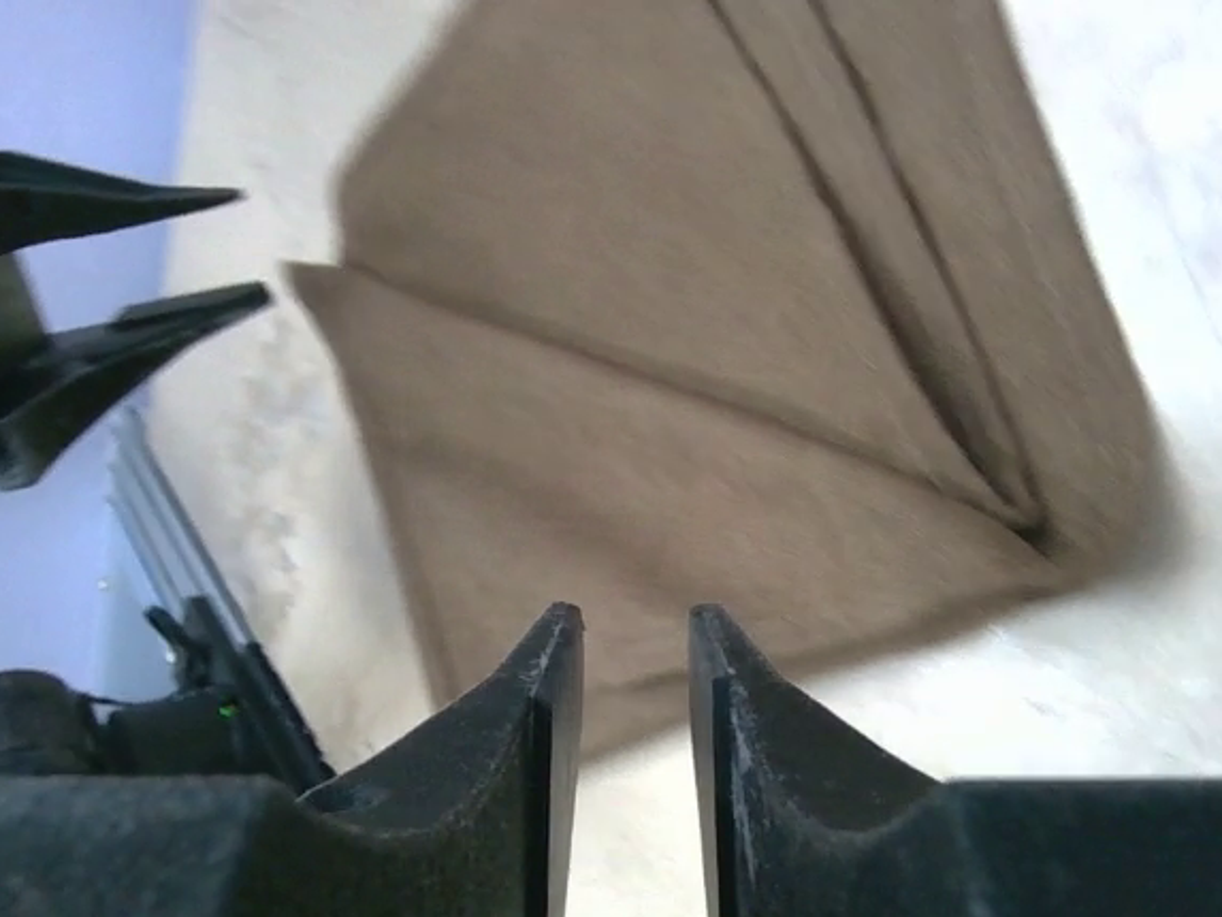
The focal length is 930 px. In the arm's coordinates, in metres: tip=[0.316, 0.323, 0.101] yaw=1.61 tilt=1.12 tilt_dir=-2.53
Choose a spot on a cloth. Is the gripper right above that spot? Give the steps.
Cloth: at (711, 310)
Spot straight below the gripper: (923, 583)
Error right in the image ≈ -0.061 m
Error up in the image ≈ 0.068 m
Image right, in the arm's axes = (cos(yaw), sin(yaw)) = (cos(1.61), sin(1.61)) = (-0.039, 0.999)
Image up, in the arm's axes = (-sin(yaw), cos(yaw)) = (-0.999, -0.039)
Move = error right × image right + error up × image up = -0.061 × (-0.039, 0.999) + 0.068 × (-0.999, -0.039) = (-0.066, -0.064) m
Goal = tip + move = (0.316, 0.323) + (-0.066, -0.064) = (0.250, 0.259) m
Length of the move = √((-0.066)² + (-0.064)²) = 0.092 m
Lined up (within 0.02 m)? 0.092 ≥ 0.02, so no
